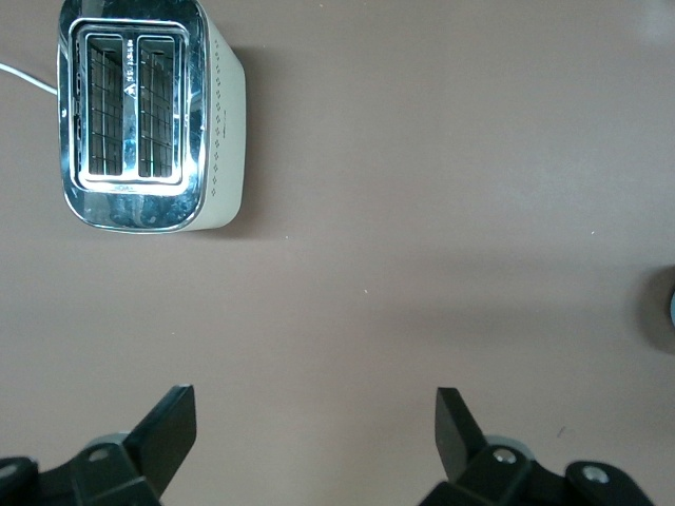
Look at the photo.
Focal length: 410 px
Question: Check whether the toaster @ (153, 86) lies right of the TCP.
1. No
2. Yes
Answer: 1

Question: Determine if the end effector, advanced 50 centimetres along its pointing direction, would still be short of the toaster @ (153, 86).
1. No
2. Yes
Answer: 1

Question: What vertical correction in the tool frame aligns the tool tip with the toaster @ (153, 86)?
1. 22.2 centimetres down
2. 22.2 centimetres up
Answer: 2

